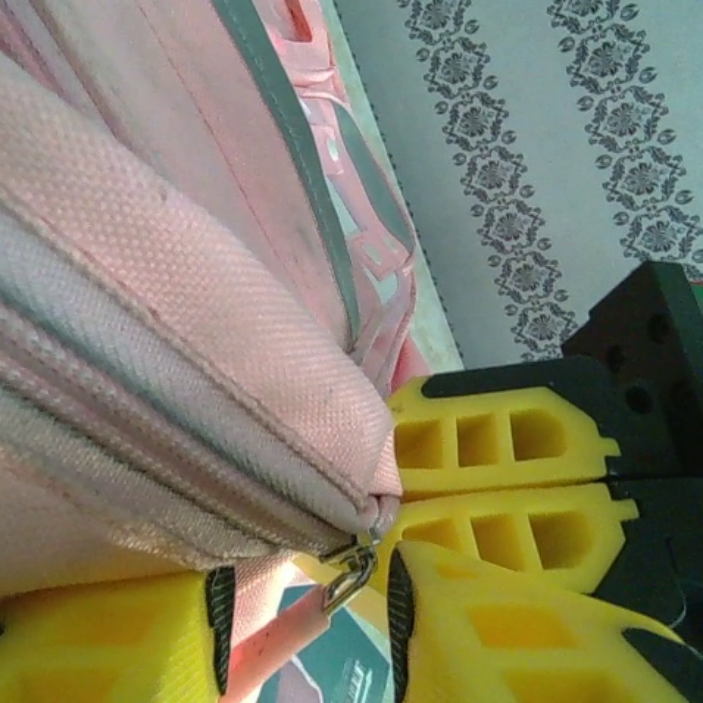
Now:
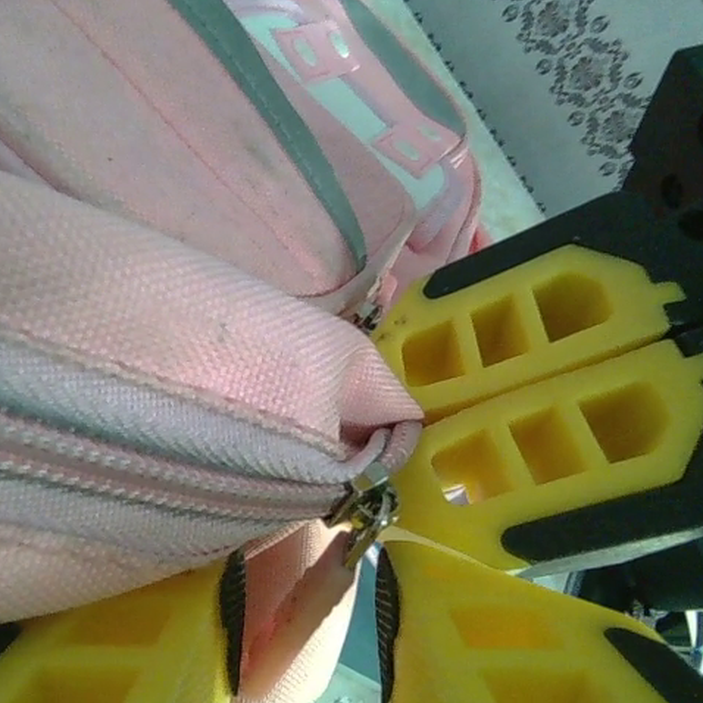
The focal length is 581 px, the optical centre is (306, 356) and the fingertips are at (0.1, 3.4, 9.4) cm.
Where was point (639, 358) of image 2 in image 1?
[579, 492]
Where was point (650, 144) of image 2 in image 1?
[604, 322]
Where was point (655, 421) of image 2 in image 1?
[581, 544]
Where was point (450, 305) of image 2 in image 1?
[441, 407]
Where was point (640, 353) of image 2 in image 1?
[580, 489]
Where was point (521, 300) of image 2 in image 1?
[499, 420]
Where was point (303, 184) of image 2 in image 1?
[329, 269]
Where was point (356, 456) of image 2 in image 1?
[364, 515]
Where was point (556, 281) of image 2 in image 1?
[529, 413]
